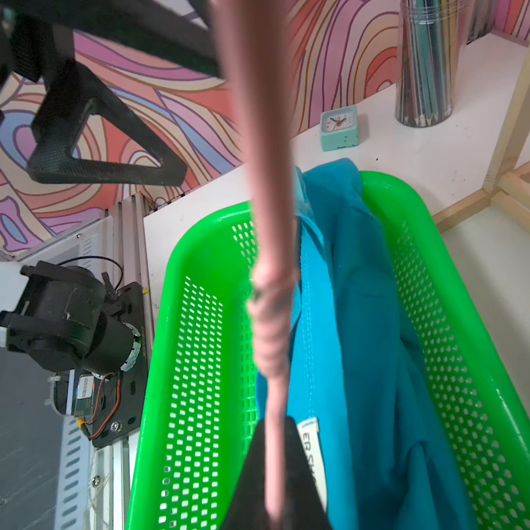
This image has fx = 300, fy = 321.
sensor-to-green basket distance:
0.28 m
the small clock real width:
0.06 m
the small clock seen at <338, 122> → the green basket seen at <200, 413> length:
0.44 m
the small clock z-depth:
0.48 m
